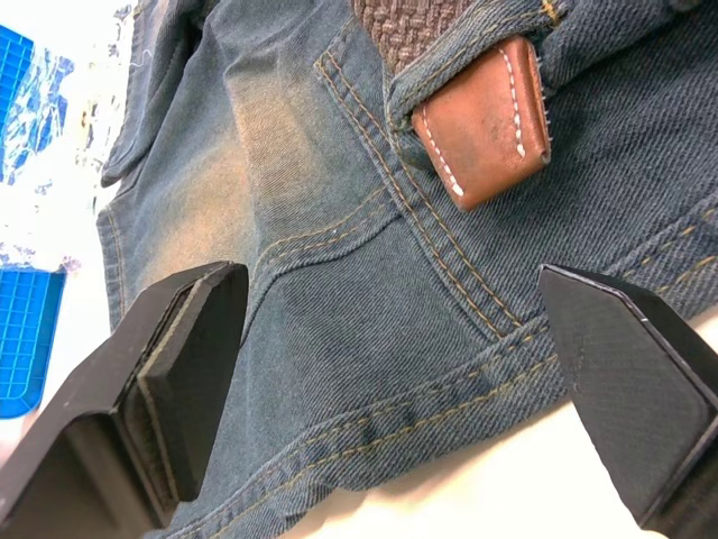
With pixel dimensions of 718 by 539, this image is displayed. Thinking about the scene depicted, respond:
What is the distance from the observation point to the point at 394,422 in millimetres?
125

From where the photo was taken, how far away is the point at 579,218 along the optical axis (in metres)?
0.106

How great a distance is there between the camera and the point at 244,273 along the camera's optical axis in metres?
0.096

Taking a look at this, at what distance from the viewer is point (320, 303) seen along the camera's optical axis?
0.155 meters

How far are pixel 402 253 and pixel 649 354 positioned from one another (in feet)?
0.285

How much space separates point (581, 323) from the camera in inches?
3.25

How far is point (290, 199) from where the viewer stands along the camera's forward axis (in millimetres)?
179

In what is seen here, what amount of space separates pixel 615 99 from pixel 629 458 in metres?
0.079

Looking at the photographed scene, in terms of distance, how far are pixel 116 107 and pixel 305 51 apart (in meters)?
0.303

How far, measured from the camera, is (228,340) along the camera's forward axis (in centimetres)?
8.3

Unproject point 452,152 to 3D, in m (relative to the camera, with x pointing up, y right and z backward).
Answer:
(0.028, 0.023, -0.105)

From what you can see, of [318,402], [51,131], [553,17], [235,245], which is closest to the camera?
[553,17]

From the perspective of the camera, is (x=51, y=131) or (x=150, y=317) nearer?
(x=150, y=317)

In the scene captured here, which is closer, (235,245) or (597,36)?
(597,36)

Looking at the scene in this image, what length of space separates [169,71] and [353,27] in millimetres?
156

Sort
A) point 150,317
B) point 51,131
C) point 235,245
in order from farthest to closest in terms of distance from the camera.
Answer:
1. point 51,131
2. point 235,245
3. point 150,317

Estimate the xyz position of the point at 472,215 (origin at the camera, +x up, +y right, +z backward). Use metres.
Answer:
(0.015, 0.033, -0.127)

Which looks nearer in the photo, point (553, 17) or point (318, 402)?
point (553, 17)

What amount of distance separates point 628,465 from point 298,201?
5.50 inches

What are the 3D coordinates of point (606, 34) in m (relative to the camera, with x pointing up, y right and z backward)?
(0.051, 0.054, -0.095)

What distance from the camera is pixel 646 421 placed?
65 mm

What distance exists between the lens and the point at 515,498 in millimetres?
108

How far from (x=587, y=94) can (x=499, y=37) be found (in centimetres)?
2.9
